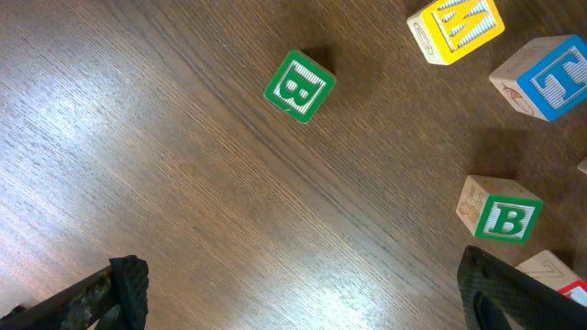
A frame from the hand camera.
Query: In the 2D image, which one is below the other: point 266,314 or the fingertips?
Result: point 266,314
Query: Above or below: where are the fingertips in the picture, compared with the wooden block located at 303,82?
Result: below
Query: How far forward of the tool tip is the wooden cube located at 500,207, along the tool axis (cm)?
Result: 7 cm
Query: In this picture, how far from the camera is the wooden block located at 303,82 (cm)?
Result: 16 cm
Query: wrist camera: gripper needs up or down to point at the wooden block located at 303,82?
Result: up
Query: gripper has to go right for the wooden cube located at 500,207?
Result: yes
